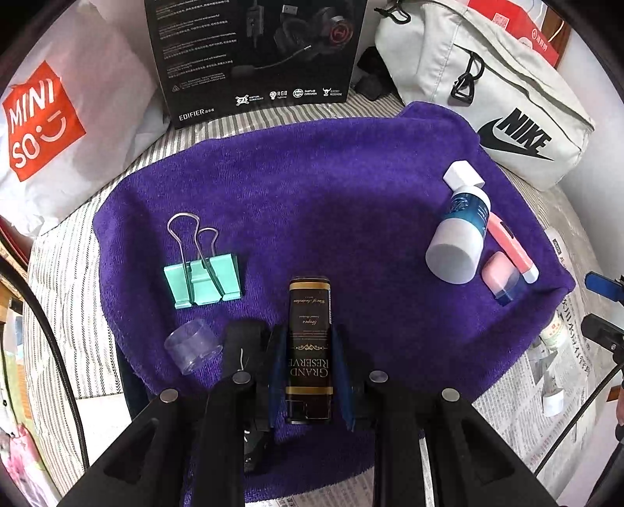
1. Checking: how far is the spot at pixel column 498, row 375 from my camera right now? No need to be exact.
105 mm
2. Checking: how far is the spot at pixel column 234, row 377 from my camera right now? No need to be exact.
78 mm
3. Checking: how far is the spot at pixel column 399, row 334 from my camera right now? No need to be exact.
132 mm
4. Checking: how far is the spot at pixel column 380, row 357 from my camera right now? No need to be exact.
126 mm
